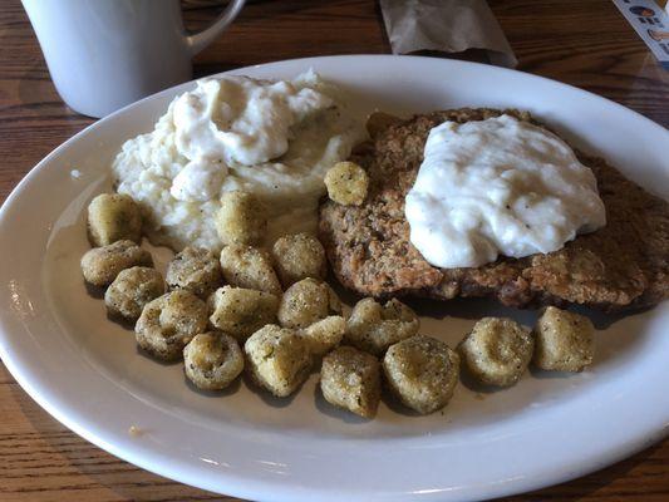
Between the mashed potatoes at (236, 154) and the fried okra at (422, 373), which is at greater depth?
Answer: The mashed potatoes
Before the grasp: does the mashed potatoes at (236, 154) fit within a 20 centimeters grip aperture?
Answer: Yes
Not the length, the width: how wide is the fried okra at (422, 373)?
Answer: 2.8 centimeters
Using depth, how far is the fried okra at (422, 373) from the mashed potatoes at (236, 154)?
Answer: 13.5 centimeters
